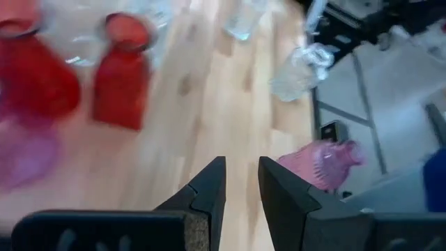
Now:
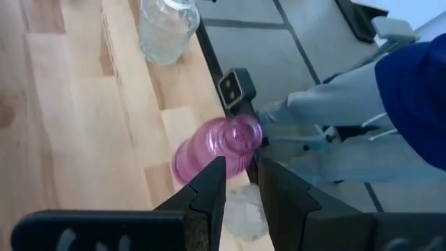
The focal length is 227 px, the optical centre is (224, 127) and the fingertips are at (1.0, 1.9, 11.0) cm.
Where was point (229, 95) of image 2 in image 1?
[325, 139]
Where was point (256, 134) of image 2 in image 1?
[359, 158]
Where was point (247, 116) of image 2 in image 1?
[355, 144]
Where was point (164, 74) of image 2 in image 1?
[281, 106]
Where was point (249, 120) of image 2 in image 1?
[355, 145]
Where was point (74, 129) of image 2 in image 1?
[216, 113]
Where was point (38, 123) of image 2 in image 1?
[200, 101]
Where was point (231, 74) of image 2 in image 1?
[333, 124]
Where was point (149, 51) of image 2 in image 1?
[276, 87]
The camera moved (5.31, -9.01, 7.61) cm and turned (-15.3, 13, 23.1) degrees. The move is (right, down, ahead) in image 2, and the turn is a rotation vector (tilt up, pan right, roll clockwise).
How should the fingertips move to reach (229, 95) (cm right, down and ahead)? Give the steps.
Same point in image 1: (325, 139)
Lens distortion: small
Without the rotation = (325, 139) rotated by (15.3, -13, -23.1) degrees = (257, 50)
Parallax in y = 50 - 95 = -45 px
Pixels from centre = 50 - 127 = -77 px
Depth = (focal length · move down - pixels from centre · move ahead) / parallax = (227 · (-9.01) - (-77) · 7.61) / (-45) = (-2045.27 - (-585.97)) / (-45) = -1459.3 / (-45) = 32.4 cm
Right of the camera = (x - centre x) · depth / focal length = (229 - 224) · 32.4 / 227 = 0.7 cm
Down from the camera = (y - centre y) · depth / focal length = (95 - 127) · 32.4 / 227 = -4.6 cm
From the fingertips = (right, down, depth) - fingertips = (0.7, -4.6, 32.4) - (1.0, 1.9, 11.0) = (-0.3, -6.5, 21.4) cm
Between the fingers? no
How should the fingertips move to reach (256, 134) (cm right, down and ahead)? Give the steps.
Same point in image 1: (359, 158)
Lens distortion: small
Without the rotation = (359, 158) rotated by (15.3, -13, -23.1) degrees = (290, 56)
Parallax in y = 56 - 134 = -78 px
Pixels from centre = 56 - 127 = -71 px
Depth = (focal length · move down - pixels from centre · move ahead) / parallax = (227 · (-9.01) - (-71) · 7.61) / (-78) = (-2045.27 - (-540.31)) / (-78) = -1504.96 / (-78) = 19.3 cm
Right of the camera = (x - centre x) · depth / focal length = (256 - 224) · 19.3 / 227 = 2.7 cm
Down from the camera = (y - centre y) · depth / focal length = (134 - 127) · 19.3 / 227 = 0.6 cm
From the fingertips = (right, down, depth) - fingertips = (2.7, 0.6, 19.3) - (1.0, 1.9, 11.0) = (1.7, -1.3, 8.3) cm
Between the fingers? no
